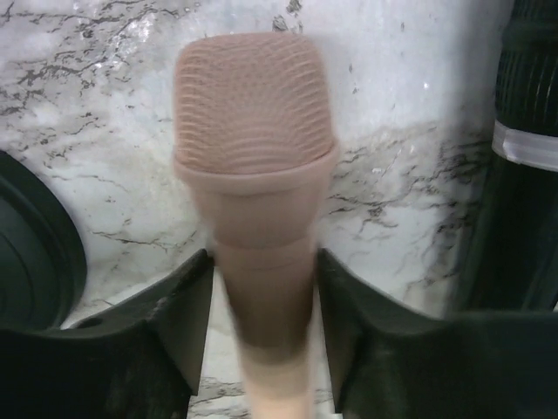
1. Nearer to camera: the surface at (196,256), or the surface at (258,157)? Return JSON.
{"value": "surface at (258,157)"}
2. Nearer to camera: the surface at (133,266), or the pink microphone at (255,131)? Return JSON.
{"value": "pink microphone at (255,131)"}
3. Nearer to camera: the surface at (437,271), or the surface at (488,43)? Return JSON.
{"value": "surface at (488,43)"}
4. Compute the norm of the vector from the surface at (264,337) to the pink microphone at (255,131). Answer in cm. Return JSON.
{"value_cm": 8}
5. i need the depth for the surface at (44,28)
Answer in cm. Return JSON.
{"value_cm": 11}
